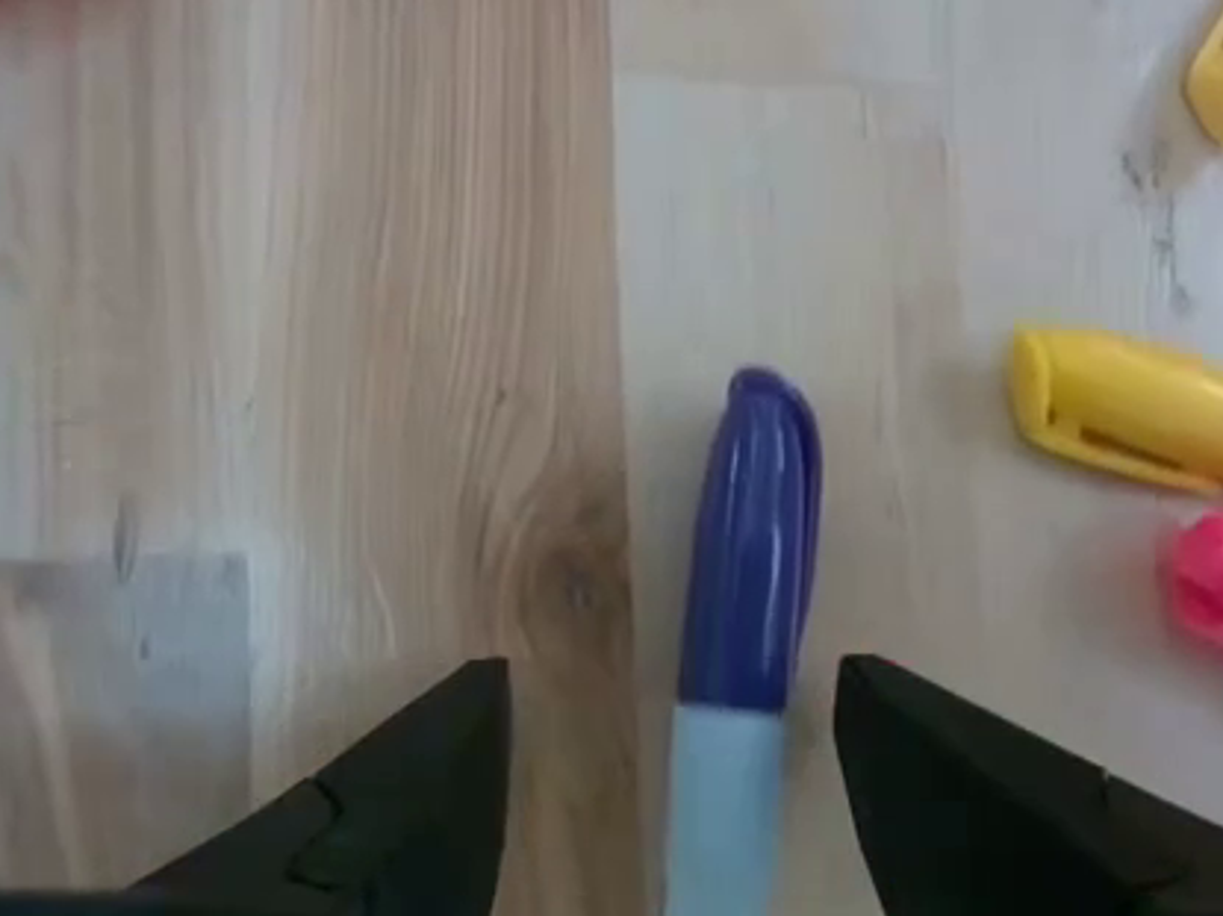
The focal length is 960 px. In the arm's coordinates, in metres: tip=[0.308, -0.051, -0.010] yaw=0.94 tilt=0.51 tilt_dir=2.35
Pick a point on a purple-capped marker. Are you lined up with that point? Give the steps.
Purple-capped marker: at (755, 528)
Spot straight below the gripper: (683, 706)
Gap right in the picture ≈ 0.007 m
Gap up in the picture ≈ 0.020 m
Picture right, in the arm's axes = (cos(yaw), sin(yaw)) = (cos(0.94), sin(0.94)) = (0.590, 0.808)
Picture up, in the arm's axes = (-sin(yaw), cos(yaw)) = (-0.808, 0.590)
Move = gap right · picture right + gap up · picture up = 0.007 · (0.590, 0.808) + 0.020 · (-0.808, 0.590) = (-0.012, 0.017) m
Target = tip + move = (0.308, -0.051) + (-0.012, 0.017) = (0.296, -0.034) m
Length of the move = √((-0.012)² + 0.017²) = 0.021 m
Lined up (within 0.02 m)? 0.021 ≥ 0.02, so no
